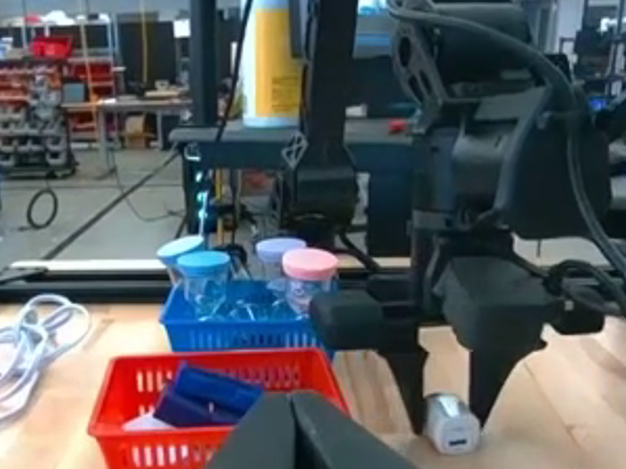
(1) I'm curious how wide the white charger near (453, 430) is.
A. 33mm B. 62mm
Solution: A
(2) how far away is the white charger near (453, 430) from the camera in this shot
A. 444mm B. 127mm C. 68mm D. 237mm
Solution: A
